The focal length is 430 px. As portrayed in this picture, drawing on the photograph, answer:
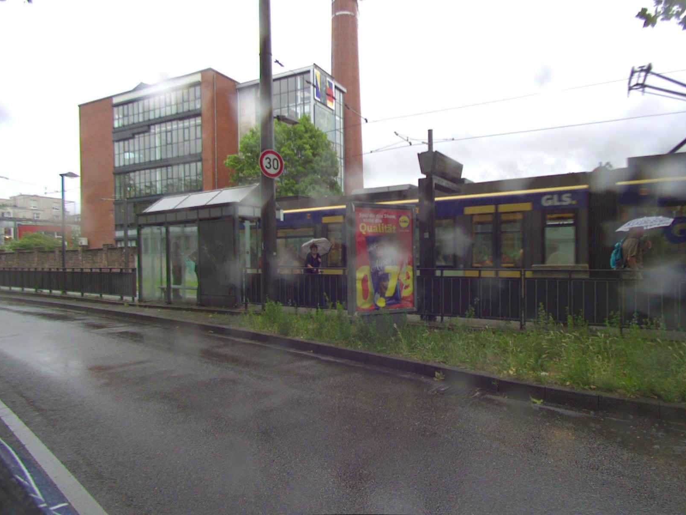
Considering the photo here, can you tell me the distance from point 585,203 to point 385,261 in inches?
188

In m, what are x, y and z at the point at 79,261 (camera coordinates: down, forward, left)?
(0.29, 35.14, 21.00)

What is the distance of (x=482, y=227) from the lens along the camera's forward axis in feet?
32.6

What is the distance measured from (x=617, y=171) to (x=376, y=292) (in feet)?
18.9

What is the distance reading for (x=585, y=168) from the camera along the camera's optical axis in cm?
972

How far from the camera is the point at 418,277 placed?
7.72 m

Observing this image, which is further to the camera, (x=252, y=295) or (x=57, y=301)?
(x=57, y=301)

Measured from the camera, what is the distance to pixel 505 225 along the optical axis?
9622 mm

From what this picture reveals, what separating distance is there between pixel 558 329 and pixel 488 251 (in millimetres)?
3539

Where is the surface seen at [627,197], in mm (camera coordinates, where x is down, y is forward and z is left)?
(-1175, 8340, -5730)

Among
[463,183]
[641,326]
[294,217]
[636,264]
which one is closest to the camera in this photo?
[641,326]

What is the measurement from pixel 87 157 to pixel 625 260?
52.2 m

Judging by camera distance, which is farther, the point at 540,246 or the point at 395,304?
the point at 540,246

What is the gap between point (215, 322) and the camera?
31.4 feet

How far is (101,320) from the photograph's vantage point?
12.6m

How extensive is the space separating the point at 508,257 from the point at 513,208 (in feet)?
3.59

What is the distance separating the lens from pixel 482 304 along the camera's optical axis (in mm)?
7338

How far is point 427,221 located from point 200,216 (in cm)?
628

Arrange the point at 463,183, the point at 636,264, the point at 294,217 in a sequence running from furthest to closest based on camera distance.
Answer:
the point at 294,217, the point at 463,183, the point at 636,264

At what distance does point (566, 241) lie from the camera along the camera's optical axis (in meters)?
9.01

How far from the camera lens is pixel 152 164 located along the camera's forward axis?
138 feet

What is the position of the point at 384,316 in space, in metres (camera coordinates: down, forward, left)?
(0.97, 7.22, -0.71)

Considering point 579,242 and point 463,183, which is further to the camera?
point 463,183
